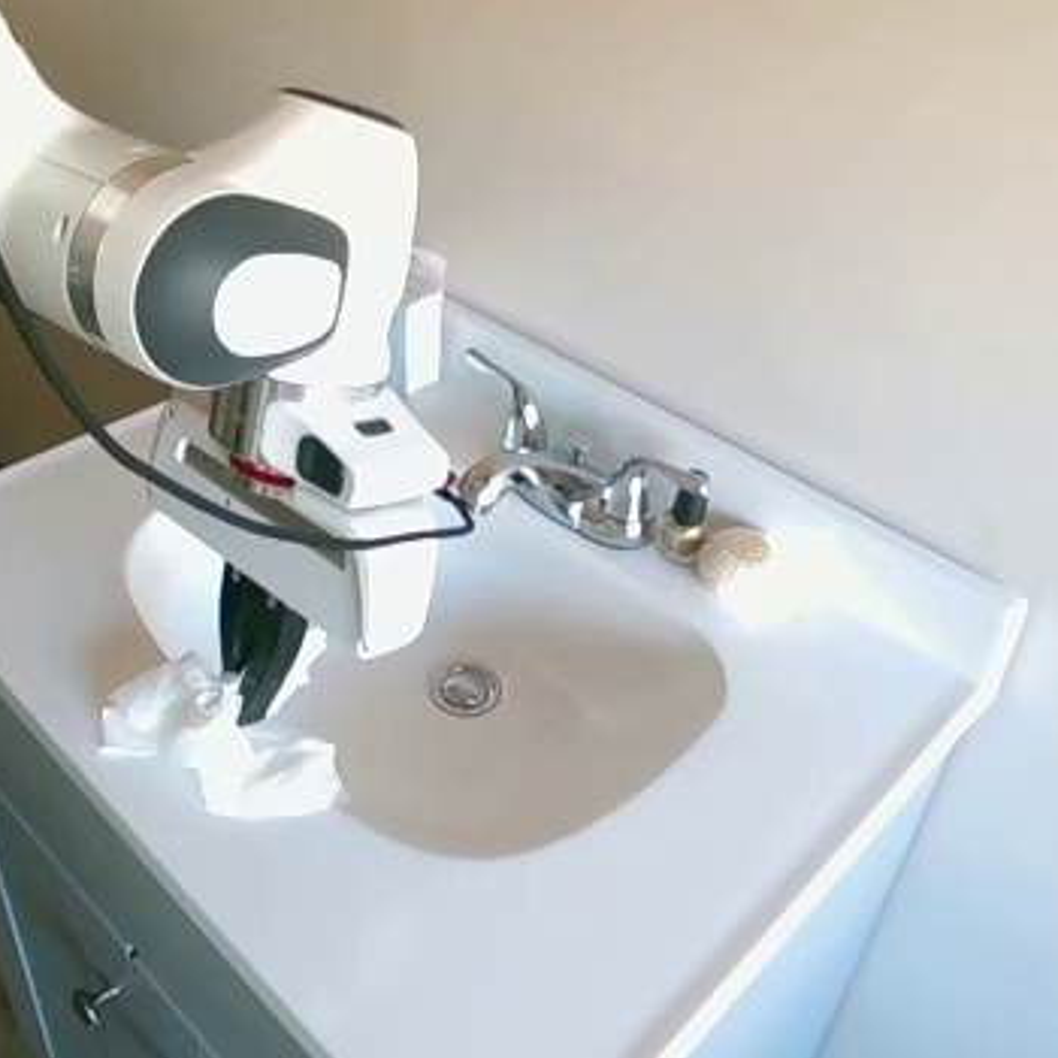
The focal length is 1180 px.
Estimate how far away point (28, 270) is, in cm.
51.2
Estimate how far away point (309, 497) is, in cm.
57.1
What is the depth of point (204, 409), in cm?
64.4
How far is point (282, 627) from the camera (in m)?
0.633
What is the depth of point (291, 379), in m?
0.567
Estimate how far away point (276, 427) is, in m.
0.566
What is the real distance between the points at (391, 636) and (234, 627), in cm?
12.6
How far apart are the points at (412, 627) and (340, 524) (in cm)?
6.5
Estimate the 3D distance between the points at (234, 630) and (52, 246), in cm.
25.7
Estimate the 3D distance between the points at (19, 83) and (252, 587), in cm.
28.6
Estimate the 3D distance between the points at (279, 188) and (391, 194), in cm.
6.4
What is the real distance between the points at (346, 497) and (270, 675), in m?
0.156
